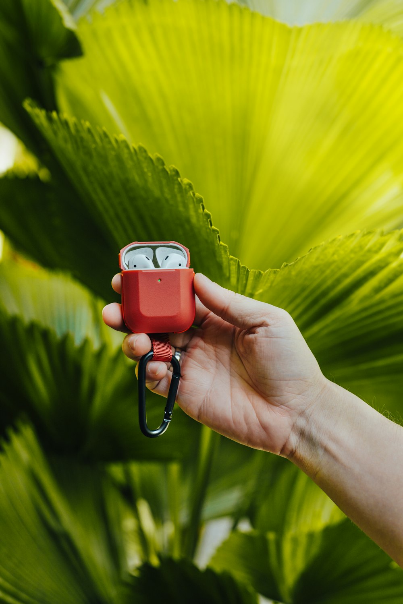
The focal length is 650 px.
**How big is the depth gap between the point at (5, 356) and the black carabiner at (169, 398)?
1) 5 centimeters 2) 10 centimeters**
2

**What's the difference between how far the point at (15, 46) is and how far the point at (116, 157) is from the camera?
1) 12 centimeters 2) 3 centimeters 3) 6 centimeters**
1

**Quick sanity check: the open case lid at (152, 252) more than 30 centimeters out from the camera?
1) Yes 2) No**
1

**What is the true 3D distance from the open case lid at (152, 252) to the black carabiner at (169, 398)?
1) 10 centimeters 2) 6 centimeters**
1

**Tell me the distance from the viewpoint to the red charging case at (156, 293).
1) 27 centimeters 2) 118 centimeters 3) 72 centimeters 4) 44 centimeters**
4

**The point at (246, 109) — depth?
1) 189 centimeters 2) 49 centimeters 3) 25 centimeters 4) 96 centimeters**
2

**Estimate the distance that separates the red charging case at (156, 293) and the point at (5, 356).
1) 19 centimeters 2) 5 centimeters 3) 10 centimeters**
1

